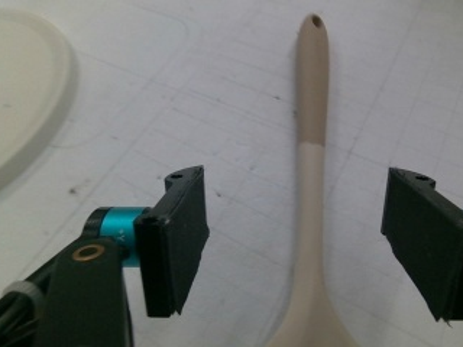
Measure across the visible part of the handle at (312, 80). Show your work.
Real size ≈ 2.0 cm
Edges: (297, 80), (327, 80)
Size in pixels = 327 - 297 = 30 px
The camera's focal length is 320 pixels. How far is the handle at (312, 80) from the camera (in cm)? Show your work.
Distance from the camera = focal length · real size / size in pixels = 320 · 2.0 / 30 = 21.3 cm
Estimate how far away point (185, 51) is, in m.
0.243
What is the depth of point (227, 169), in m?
0.189
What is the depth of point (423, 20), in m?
0.243
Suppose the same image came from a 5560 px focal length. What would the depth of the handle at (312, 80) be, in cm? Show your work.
Distance from the camera = focal length · real size / size in pixels = 5560 · 2.0 / 30 = 370.7 cm
